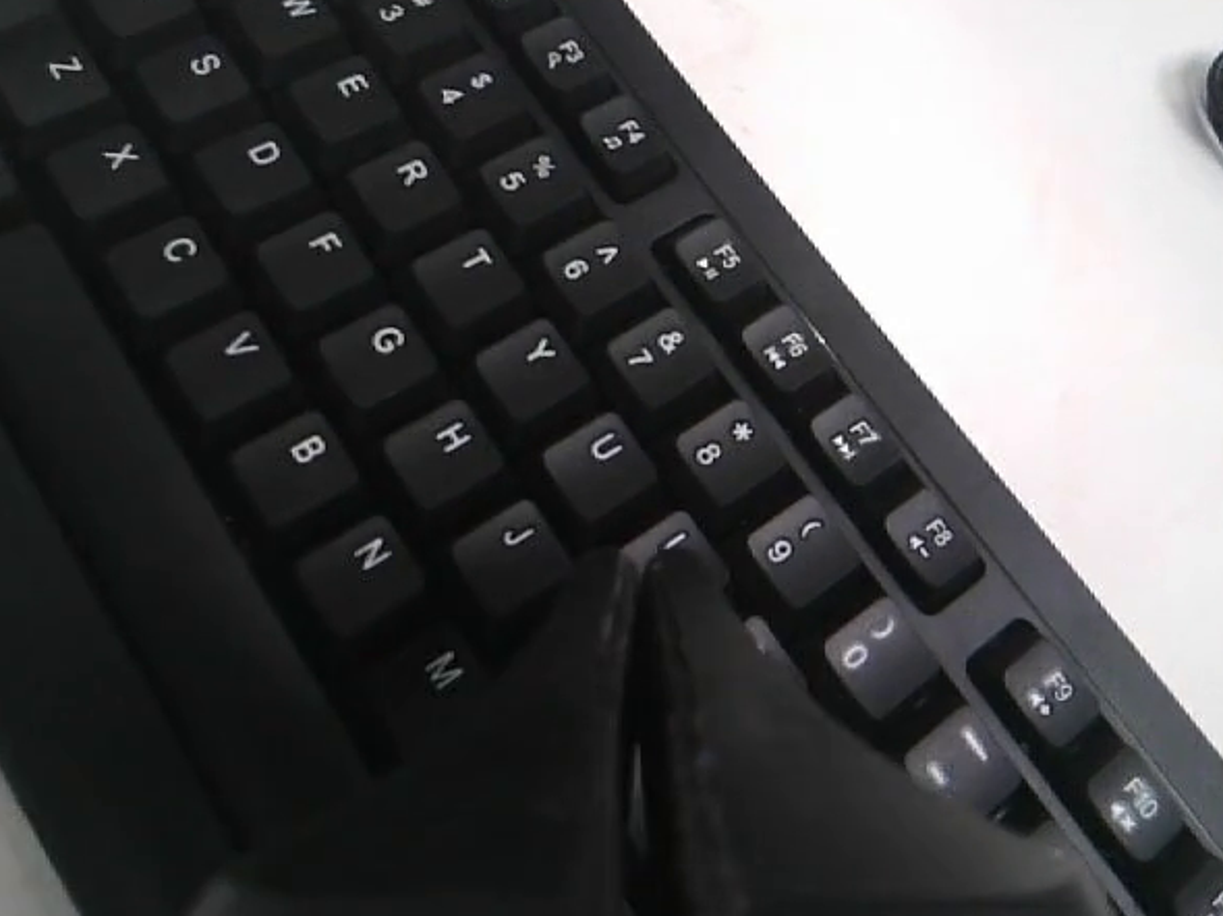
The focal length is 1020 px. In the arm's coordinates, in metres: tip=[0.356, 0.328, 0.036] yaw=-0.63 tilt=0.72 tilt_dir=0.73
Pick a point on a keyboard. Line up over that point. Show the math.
Keyboard: at (382, 297)
Where the gripper would land: (593, 690)
Error right in the image ~ -0.034 m
Error up in the image ~ 0.059 m
Image right, in the arm's axes = (cos(yaw), sin(yaw)) = (cos(-0.63), sin(-0.63)) = (0.808, -0.589)
Image up, in the arm's axes = (-sin(yaw), cos(yaw)) = (0.589, 0.808)
Move = error right * image right + error up * image up = -0.034 * (0.808, -0.589) + 0.059 * (0.589, 0.808) = (0.007, 0.068) m
Goal = tip + move = (0.356, 0.328) + (0.007, 0.068) = (0.363, 0.396) m
Length of the move = sqrt(0.007**2 + 0.068**2) = 0.068 m
Lined up already (within 0.02 m)? 0.068 >= 0.02, so no
